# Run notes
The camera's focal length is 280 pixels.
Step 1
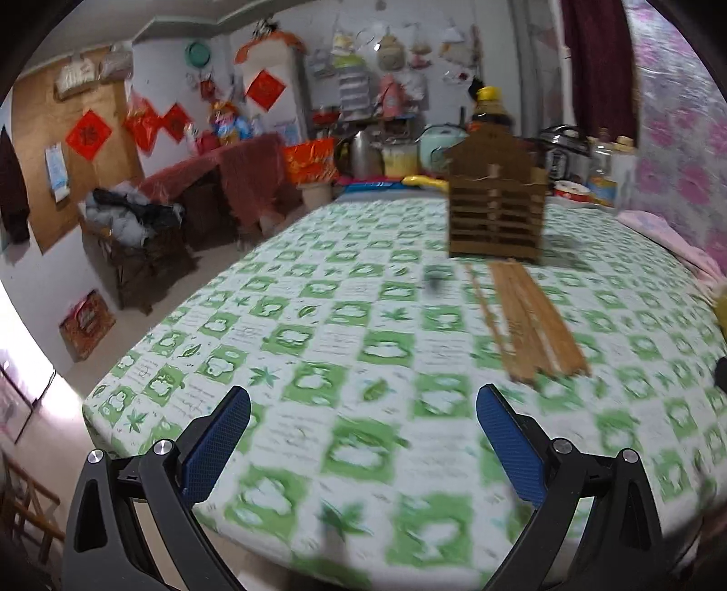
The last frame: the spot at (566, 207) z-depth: 0.625 meters
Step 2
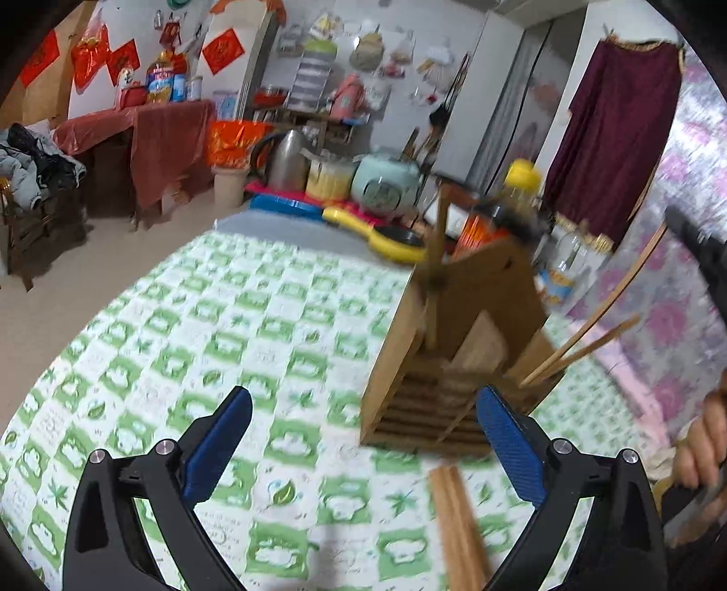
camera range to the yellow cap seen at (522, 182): 0.204 meters
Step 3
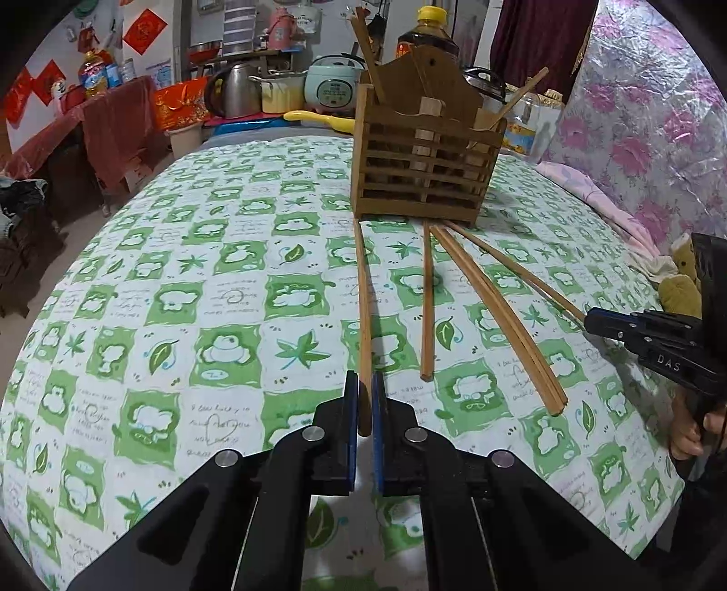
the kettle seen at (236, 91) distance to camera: 0.675 meters
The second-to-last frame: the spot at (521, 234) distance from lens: 0.207 meters
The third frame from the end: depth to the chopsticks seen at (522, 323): 0.244 meters
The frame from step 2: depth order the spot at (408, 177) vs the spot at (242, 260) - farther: the spot at (408, 177)
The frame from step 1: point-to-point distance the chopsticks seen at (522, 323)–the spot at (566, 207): 0.661 meters
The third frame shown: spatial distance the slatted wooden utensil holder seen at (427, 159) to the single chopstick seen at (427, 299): 0.142 meters
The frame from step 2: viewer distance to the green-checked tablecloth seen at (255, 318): 0.332 meters
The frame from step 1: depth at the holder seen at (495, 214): 0.338 meters
